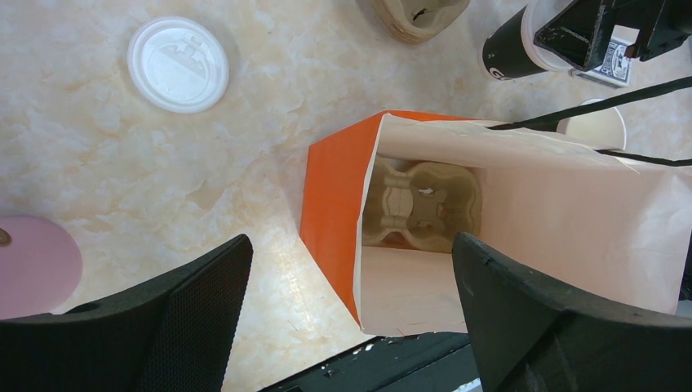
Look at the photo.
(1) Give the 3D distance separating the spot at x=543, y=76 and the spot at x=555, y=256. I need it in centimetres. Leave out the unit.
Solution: 31.5
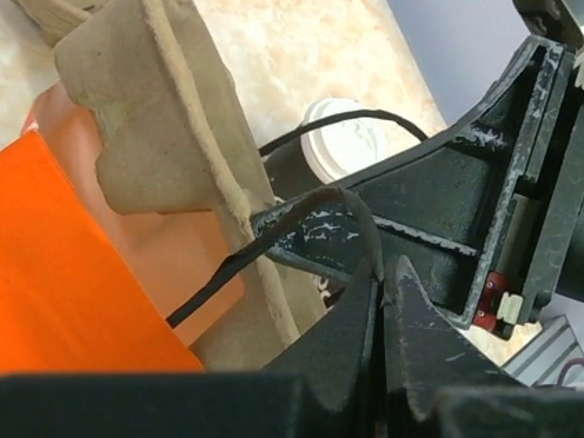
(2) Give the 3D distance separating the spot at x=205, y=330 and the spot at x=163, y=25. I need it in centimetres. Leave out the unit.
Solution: 10.5
